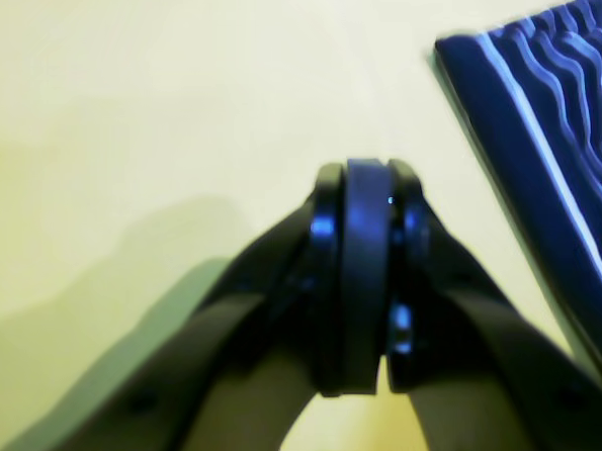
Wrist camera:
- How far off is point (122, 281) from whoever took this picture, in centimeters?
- 13.4 centimeters
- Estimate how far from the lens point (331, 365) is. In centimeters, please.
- 10.2 centimeters
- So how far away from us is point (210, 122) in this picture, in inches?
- 6.2 inches
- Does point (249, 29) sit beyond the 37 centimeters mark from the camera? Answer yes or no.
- No
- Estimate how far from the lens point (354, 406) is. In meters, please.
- 0.156 meters
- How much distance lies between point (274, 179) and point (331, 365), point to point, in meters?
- 0.074 meters
